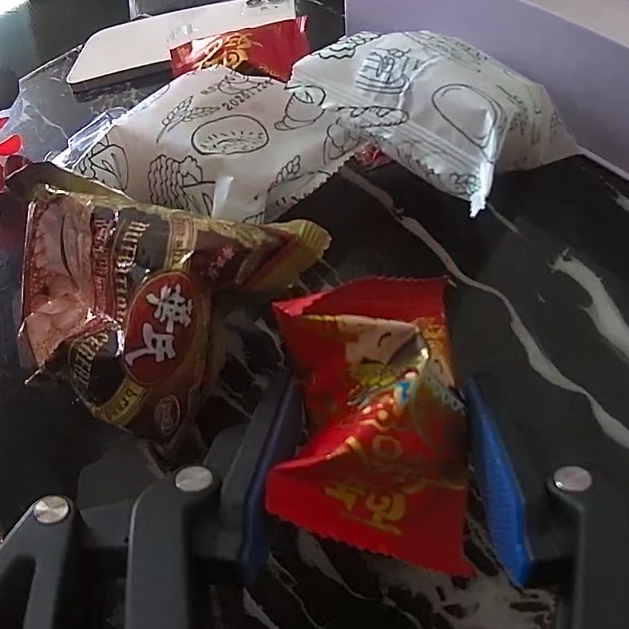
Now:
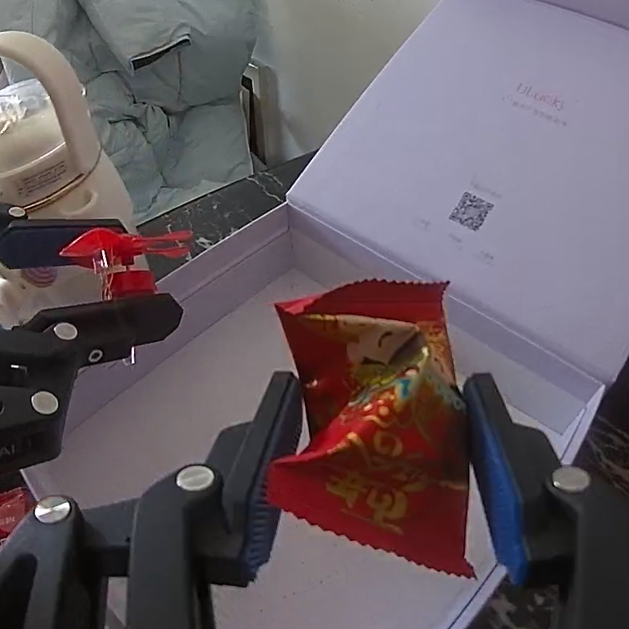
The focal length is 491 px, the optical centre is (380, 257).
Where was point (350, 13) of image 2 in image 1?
out of view
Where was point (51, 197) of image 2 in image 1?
out of view
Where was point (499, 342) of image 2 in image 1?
out of view
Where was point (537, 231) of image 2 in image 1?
out of view
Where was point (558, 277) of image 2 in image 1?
out of view
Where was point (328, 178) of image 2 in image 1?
out of view
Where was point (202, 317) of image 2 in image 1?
out of view
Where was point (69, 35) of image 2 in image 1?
out of view
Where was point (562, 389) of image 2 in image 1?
out of view
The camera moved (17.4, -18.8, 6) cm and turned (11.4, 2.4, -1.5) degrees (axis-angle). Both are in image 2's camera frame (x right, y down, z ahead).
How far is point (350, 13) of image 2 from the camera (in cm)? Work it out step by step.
Same point in image 1: out of view, so can't triangulate
Depth ≈ 65.4 cm
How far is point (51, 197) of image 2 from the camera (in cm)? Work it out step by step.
Same point in image 1: out of view, so can't triangulate
Depth ≈ 20.4 cm
